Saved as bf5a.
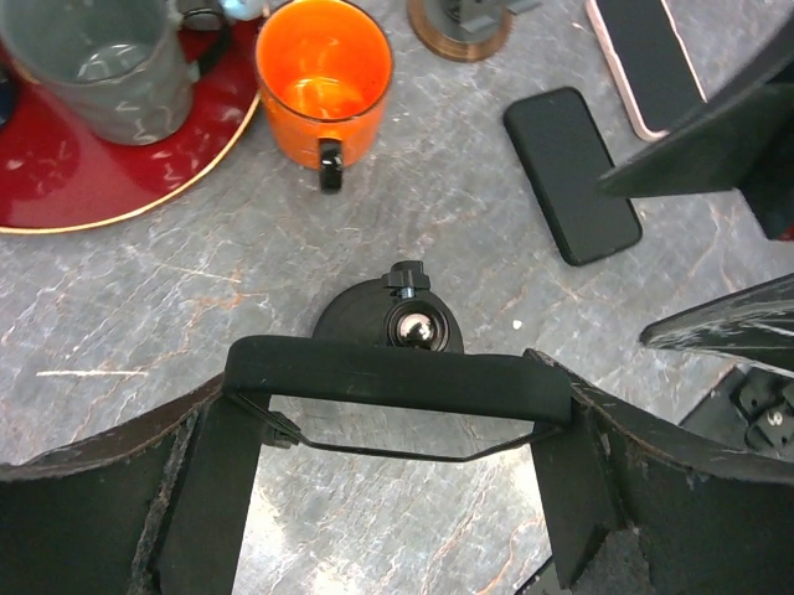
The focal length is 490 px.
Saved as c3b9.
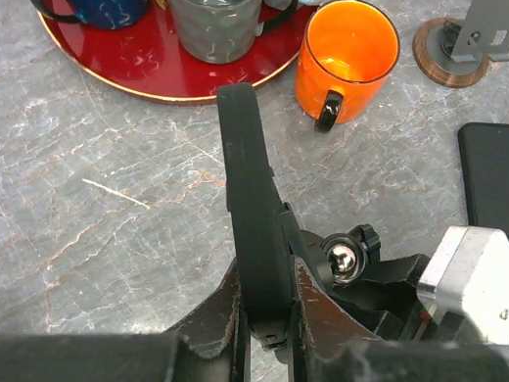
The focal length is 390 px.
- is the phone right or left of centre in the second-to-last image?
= right
